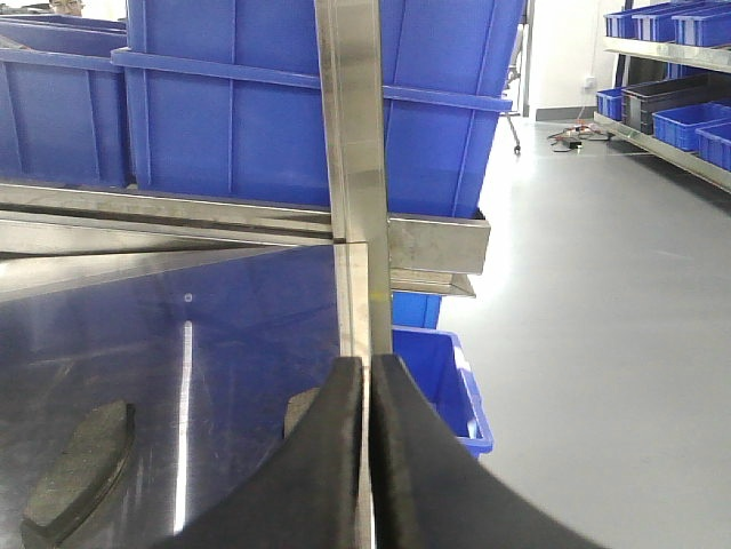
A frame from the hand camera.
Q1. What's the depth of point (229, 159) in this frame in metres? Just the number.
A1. 0.702

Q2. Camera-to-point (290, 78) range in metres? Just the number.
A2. 0.641

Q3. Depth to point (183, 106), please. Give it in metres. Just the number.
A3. 0.675

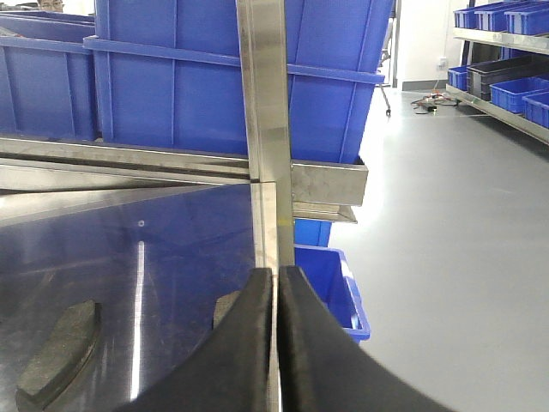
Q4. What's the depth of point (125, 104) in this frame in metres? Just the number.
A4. 0.692

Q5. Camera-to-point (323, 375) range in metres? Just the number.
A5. 0.068

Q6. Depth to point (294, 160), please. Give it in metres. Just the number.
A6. 0.714

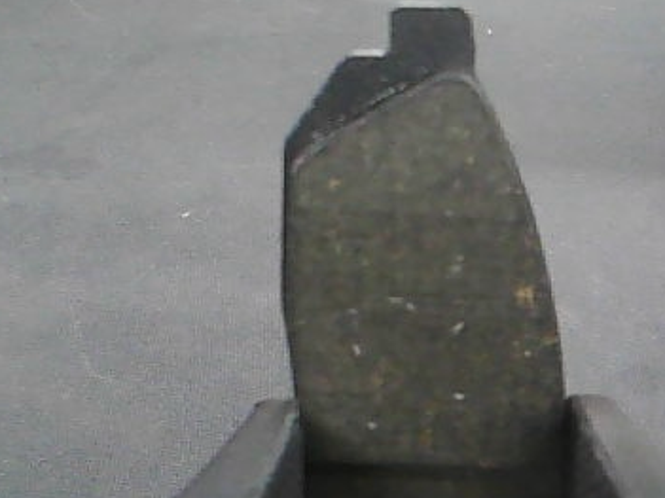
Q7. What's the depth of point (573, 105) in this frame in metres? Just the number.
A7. 0.765

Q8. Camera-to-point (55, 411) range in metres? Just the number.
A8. 0.476

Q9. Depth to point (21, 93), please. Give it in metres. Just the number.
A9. 0.770

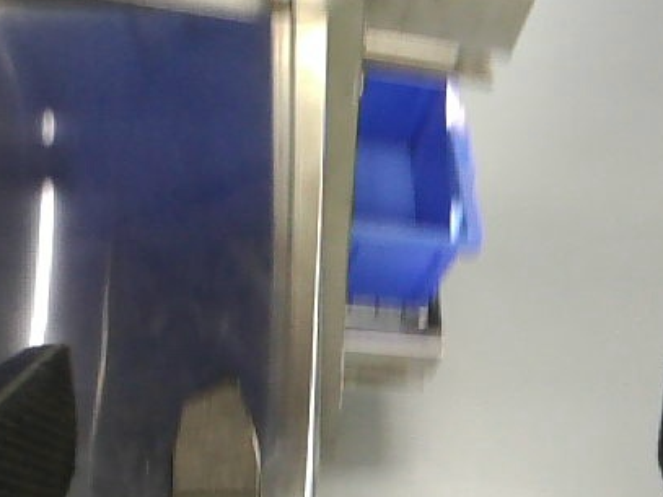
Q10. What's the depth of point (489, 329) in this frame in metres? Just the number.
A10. 1.326

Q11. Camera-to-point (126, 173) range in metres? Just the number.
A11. 0.434

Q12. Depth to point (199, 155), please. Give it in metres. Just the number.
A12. 0.444

